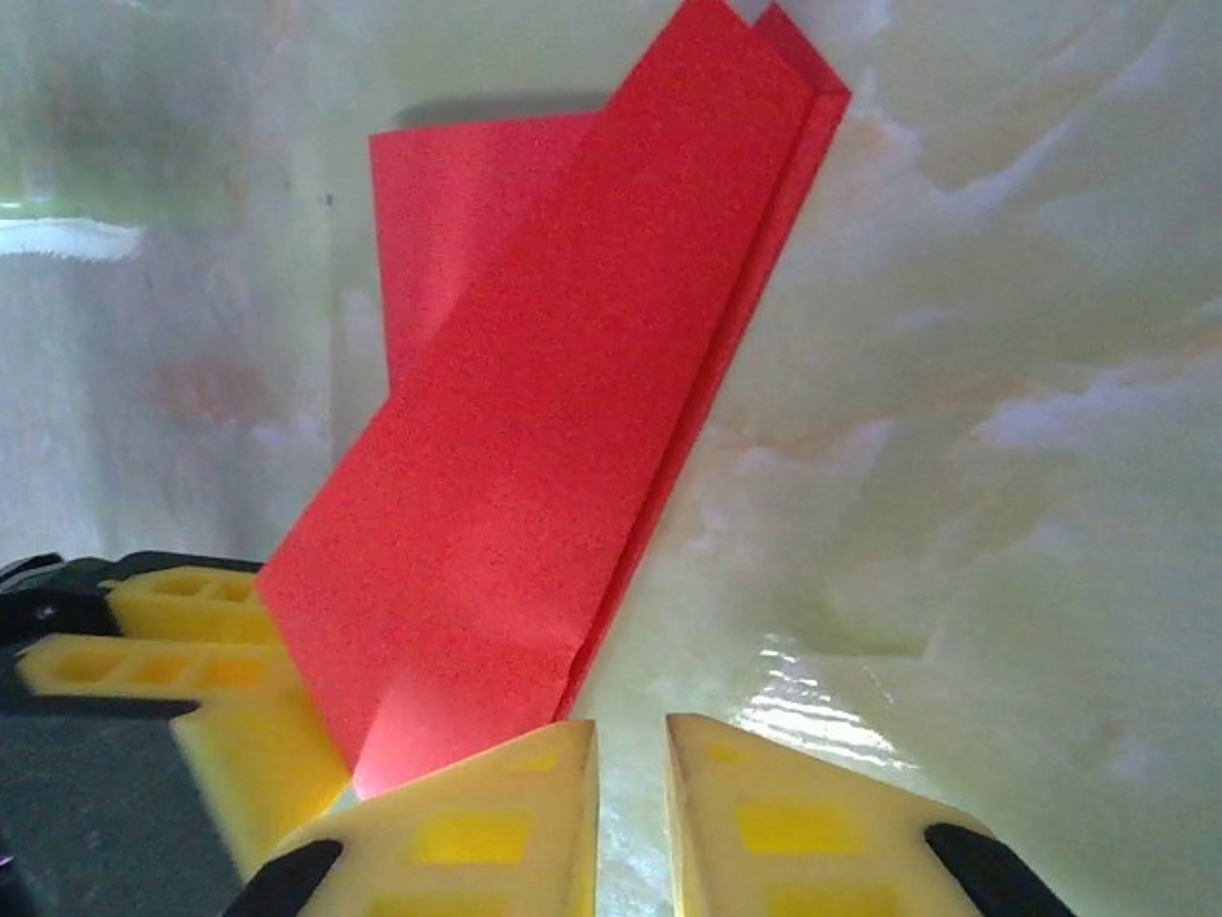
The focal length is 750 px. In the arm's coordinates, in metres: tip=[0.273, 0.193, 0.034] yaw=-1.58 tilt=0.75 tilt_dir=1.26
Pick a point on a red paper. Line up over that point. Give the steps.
Red paper: pixel (443, 581)
Where the gripper would land: (728, 681)
Gap right in the image ~ -0.045 m
Gap up in the image ~ 0.011 m
Image right, in the arm's axes = (cos(yaw), sin(yaw)) = (cos(-1.58), sin(-1.58)) = (-0.009, -1.000)
Image up, in the arm's axes = (-sin(yaw), cos(yaw)) = (1.000, -0.009)
Move = gap right * image right + gap up * image up = -0.045 * (-0.009, -1.000) + 0.011 * (1.000, -0.009) = (0.011, 0.045) m
New position = tip + move = (0.273, 0.193) + (0.011, 0.045) = (0.284, 0.238) m
Distance to move = sqrt(0.011**2 + 0.045**2) = 0.046 m
Already lined up (within 0.02 m)? 0.046 >= 0.02, so no
